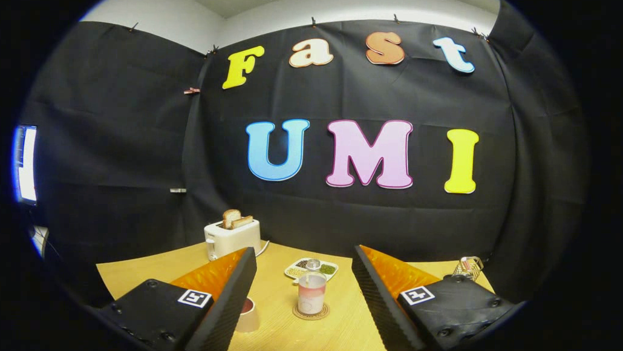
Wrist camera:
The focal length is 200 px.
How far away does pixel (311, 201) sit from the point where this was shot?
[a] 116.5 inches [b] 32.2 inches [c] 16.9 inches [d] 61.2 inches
b
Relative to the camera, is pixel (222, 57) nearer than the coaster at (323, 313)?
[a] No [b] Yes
a
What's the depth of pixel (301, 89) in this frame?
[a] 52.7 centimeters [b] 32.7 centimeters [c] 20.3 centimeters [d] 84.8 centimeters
d
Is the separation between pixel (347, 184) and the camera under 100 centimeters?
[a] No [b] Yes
b
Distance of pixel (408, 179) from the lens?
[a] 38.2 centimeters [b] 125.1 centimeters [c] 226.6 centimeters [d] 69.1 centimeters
d
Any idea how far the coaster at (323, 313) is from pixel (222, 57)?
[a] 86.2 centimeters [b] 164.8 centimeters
b
